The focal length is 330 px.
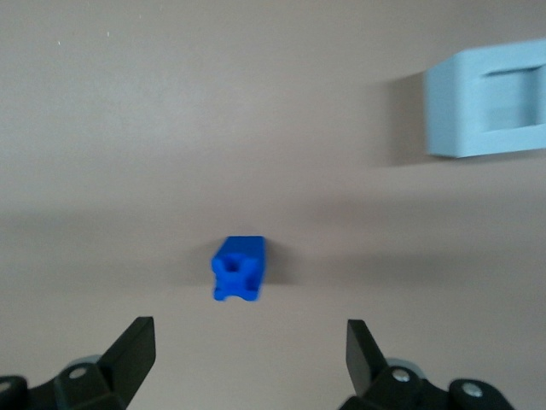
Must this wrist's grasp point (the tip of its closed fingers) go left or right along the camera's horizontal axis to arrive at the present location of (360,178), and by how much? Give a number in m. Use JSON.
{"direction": "right", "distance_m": 0.106}

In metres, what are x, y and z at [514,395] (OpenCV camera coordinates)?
(0.302, 0.241, 0.414)

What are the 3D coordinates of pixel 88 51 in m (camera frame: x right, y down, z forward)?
(-0.215, -0.175, 0.371)

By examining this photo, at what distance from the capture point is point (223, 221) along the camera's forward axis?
398 millimetres

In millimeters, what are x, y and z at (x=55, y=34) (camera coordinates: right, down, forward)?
(-251, -194, 370)

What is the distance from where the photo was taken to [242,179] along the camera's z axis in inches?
15.25

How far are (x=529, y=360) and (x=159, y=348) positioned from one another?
1.545 feet

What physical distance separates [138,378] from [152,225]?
0.981 feet

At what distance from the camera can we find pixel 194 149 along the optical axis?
384 mm

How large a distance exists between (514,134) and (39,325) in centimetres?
59.2

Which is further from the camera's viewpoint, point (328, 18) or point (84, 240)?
point (84, 240)

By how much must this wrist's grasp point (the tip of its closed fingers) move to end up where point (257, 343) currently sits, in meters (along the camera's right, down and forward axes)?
(-0.016, 0.125, 0.269)

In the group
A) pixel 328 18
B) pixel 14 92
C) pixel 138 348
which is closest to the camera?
pixel 138 348

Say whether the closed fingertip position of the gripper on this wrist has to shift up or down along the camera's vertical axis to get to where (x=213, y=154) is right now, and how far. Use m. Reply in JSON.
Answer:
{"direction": "up", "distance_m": 0.113}

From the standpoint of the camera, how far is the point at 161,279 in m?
0.416

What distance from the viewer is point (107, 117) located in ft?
1.257

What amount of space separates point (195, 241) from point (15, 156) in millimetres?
243

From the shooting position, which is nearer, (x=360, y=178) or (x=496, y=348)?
(x=360, y=178)

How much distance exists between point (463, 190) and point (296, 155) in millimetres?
196

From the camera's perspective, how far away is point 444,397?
0.305 feet

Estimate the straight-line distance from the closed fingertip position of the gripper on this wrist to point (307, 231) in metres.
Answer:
0.245

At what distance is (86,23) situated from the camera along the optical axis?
366 millimetres

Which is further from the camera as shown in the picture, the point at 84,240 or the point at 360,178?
the point at 84,240

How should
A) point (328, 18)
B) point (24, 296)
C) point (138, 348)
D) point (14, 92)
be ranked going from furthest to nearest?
point (24, 296) > point (14, 92) > point (328, 18) > point (138, 348)

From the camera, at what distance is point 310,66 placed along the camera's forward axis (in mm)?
360

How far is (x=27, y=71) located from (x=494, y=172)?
0.549 meters

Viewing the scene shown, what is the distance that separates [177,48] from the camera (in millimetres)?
365
